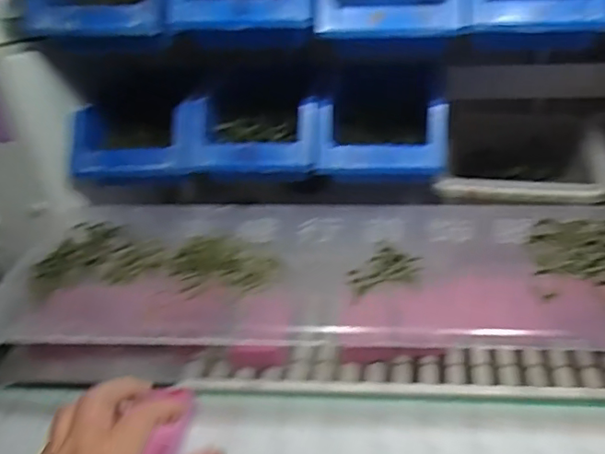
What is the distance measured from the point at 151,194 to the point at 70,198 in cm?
12.2

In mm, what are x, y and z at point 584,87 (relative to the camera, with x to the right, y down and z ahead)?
(334, -166, 633)

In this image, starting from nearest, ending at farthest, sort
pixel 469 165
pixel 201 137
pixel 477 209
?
pixel 477 209, pixel 201 137, pixel 469 165

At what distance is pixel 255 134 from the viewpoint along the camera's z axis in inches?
24.12

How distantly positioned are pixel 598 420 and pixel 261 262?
0.972ft

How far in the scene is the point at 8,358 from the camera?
581 mm

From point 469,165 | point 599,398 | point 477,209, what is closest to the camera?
point 599,398

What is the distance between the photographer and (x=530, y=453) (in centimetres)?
40.1

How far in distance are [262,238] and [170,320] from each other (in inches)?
4.26

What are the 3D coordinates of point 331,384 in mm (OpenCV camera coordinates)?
(27, 136, 496)

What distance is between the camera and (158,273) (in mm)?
489

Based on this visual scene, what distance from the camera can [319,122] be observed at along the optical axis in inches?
22.01

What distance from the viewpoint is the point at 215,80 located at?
2.001ft

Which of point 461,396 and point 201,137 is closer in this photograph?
point 461,396

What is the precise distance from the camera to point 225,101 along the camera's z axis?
614 millimetres

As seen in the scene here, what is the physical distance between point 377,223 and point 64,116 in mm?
334

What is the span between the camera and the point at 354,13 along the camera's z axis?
48.7 centimetres

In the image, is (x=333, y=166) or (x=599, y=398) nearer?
(x=599, y=398)

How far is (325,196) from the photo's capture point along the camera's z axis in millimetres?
792

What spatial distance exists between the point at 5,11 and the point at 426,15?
0.43 metres

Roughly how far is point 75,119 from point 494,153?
1.508 feet

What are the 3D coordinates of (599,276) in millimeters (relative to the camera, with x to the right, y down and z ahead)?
(227, 38, 408)

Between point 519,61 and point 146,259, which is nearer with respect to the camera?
point 146,259
